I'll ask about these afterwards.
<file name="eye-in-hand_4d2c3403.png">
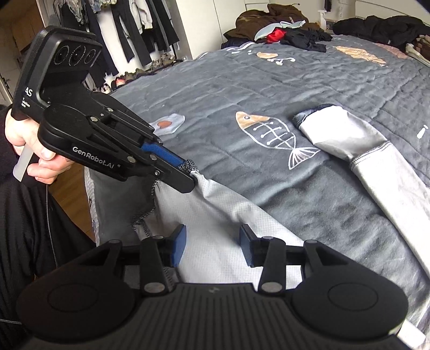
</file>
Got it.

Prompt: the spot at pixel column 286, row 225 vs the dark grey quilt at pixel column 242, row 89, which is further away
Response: the dark grey quilt at pixel column 242, row 89

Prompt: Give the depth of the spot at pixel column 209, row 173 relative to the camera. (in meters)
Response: 0.236 meters

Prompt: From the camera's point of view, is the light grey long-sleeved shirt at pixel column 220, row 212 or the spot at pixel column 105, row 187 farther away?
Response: the spot at pixel column 105, row 187

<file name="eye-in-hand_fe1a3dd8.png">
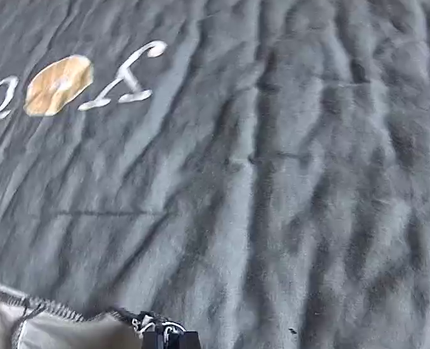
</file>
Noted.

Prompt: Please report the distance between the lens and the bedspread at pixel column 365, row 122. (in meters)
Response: 0.252 meters

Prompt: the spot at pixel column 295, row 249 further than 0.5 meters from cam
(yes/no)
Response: no

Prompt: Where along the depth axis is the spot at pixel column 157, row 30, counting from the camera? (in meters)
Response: 0.356 meters

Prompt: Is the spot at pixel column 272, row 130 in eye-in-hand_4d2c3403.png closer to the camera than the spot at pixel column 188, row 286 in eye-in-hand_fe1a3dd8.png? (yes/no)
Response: no

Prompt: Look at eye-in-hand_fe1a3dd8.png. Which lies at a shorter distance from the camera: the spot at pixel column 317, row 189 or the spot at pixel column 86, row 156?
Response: the spot at pixel column 317, row 189

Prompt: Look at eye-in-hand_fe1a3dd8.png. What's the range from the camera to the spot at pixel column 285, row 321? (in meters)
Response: 0.203 meters

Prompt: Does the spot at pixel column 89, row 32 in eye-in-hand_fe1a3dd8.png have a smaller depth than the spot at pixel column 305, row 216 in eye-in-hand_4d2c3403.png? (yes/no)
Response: no

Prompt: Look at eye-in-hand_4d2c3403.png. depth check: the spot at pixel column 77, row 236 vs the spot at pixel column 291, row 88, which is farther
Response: the spot at pixel column 291, row 88

